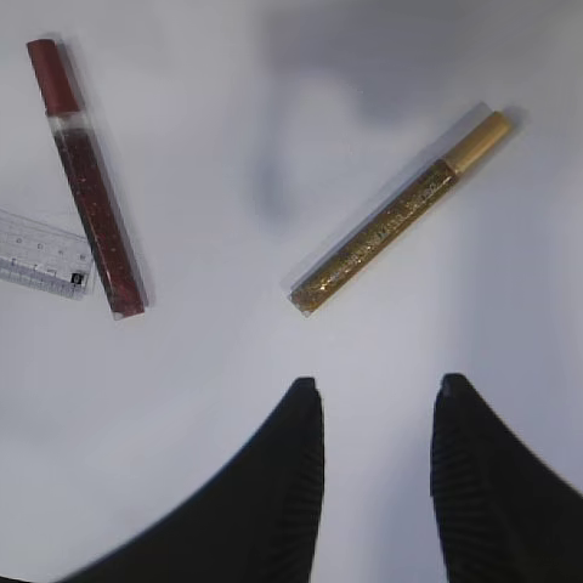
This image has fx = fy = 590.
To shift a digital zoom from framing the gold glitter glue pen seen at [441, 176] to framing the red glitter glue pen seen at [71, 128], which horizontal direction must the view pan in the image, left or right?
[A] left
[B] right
A
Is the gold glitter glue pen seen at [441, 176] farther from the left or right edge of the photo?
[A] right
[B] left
B
